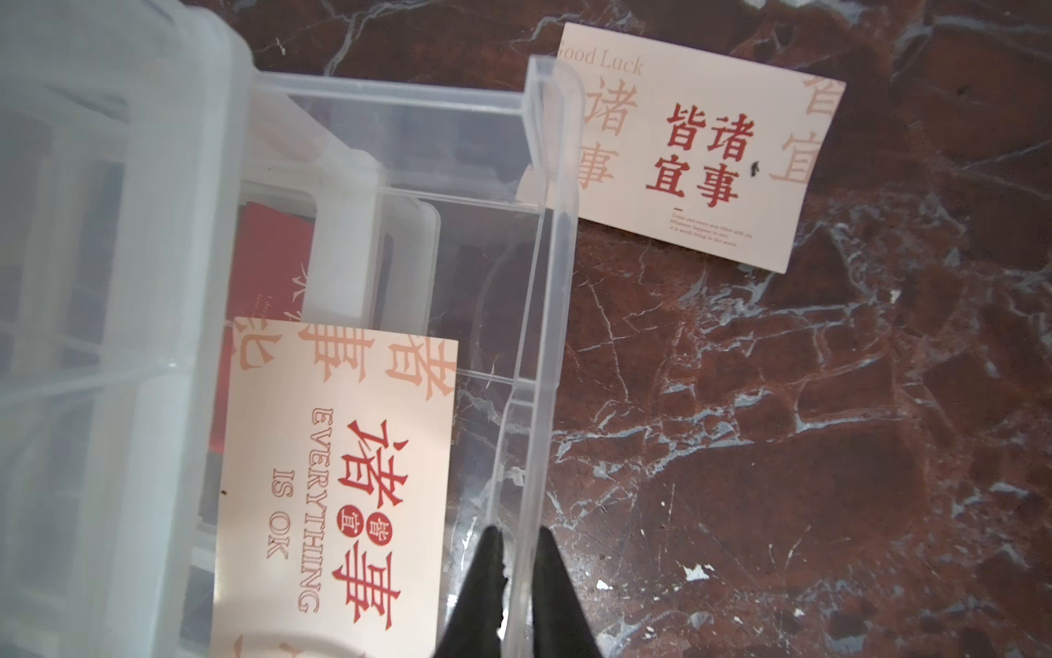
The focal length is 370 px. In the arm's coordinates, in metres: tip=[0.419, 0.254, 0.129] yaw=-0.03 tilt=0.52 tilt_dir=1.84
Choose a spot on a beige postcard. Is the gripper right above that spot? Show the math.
Beige postcard: pixel (353, 485)
Where the gripper would land: (550, 433)
Gap right in the picture ≈ -0.070 m
Gap up in the picture ≈ -0.004 m
Picture right, in the arm's axes = (cos(yaw), sin(yaw)) = (cos(-0.03), sin(-0.03)) = (1.000, -0.030)
Picture up, in the arm's axes = (-sin(yaw), cos(yaw)) = (0.030, 1.000)
Move = gap right × picture right + gap up × picture up = -0.070 × (1.000, -0.030) + (-0.004) × (0.030, 1.000) = (-0.070, -0.002) m
Target = tip + move = (0.419, 0.254) + (-0.070, -0.002) = (0.349, 0.252) m
Length of the move = √((-0.070)² + (-0.002)²) = 0.070 m
Lined up (within 0.02 m)? 0.070 ≥ 0.02, so no
